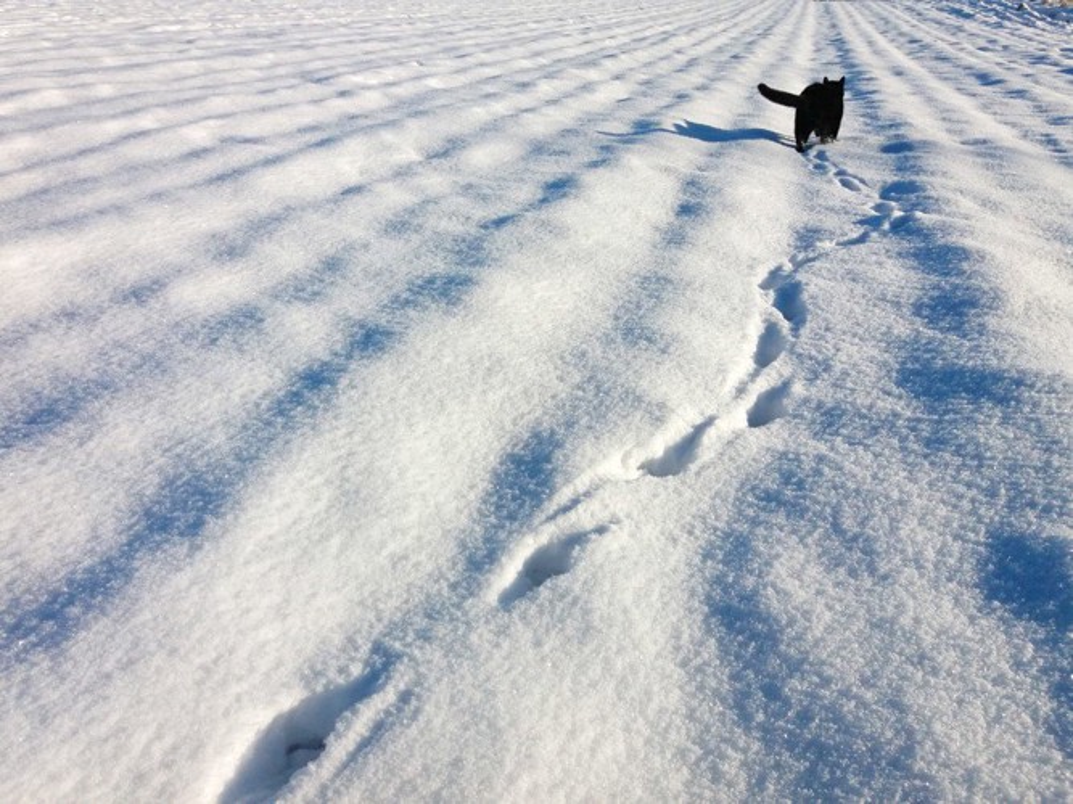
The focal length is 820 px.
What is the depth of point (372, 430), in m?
1.703
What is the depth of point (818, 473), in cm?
162.4
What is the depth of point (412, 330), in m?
1.962
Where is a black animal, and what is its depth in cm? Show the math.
Pixel: (813, 108)
Opposite edges: (756, 87), (840, 114)
Size in pixels = √((840 - 756)² + (114 - 87)²) = 88 px
Actual size ≈ 35.0 cm
Depth = focal length × actual size / size in pixels = 820 × 35.0 / 88 = 326.1 cm
